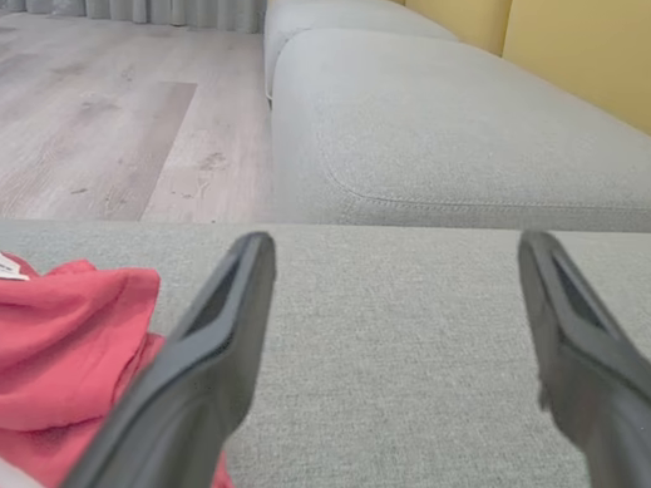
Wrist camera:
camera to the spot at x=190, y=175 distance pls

150.7 centimeters.

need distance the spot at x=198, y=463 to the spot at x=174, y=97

About 216.5 centimeters apart.

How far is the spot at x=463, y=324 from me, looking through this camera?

Its depth is about 33.3 centimeters.

